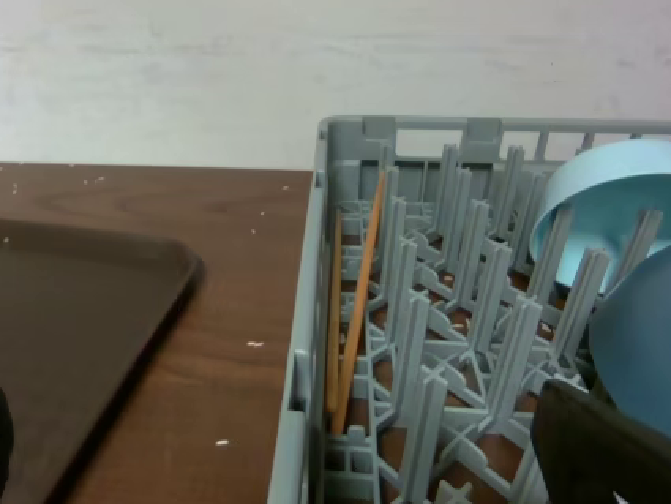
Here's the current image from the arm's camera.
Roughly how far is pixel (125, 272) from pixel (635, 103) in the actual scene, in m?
0.539 meters

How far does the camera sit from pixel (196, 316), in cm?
37.7 centimeters

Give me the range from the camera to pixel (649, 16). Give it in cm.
52.5 centimeters

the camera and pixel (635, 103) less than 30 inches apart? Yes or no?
Yes

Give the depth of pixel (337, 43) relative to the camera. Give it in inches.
21.2 inches

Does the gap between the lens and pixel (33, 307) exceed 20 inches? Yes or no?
No

